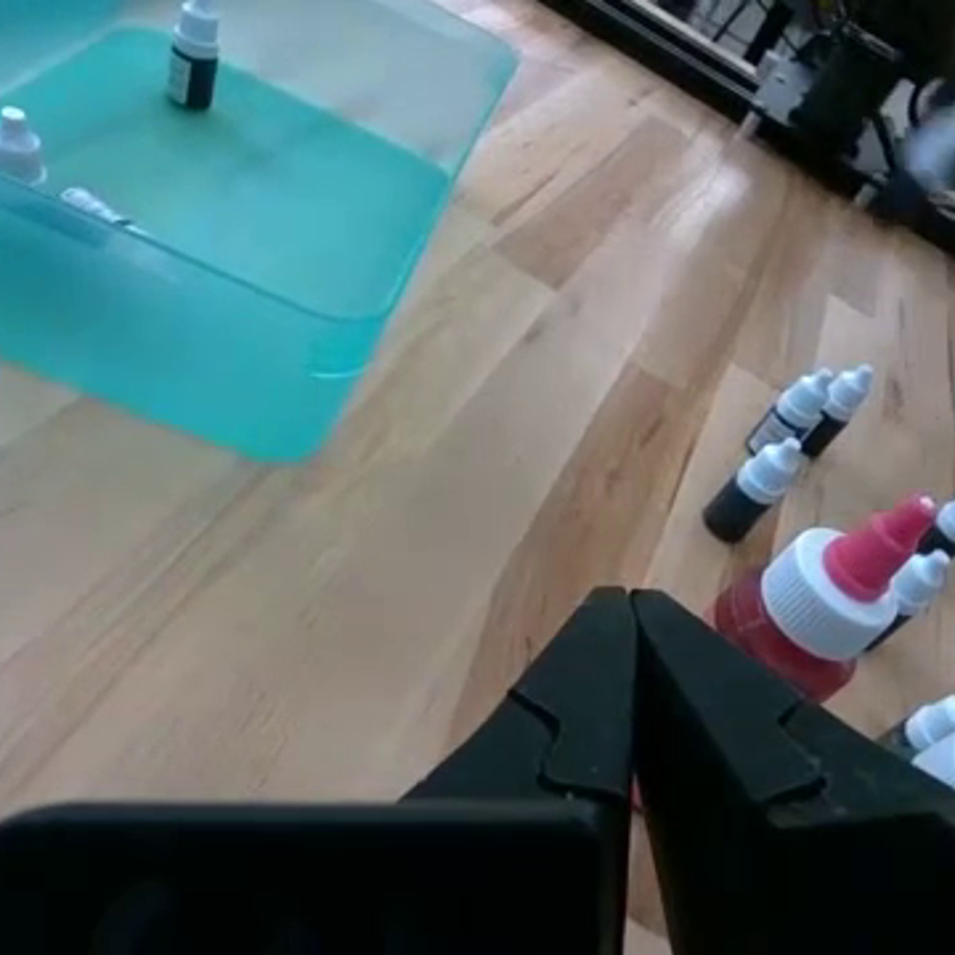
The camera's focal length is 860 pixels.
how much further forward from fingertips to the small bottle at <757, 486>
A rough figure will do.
20 centimeters
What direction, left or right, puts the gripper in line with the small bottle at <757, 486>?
right
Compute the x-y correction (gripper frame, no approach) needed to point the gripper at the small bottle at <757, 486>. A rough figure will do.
6 centimeters right, 5 centimeters down
